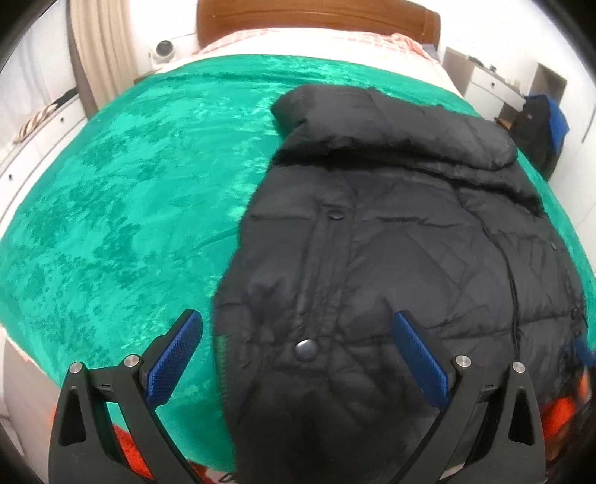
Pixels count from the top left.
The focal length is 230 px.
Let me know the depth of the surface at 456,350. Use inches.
5.0
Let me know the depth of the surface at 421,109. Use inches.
11.5
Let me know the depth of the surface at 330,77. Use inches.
23.3
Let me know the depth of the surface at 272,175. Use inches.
9.8
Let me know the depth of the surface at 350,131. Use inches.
9.3
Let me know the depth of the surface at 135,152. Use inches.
12.8
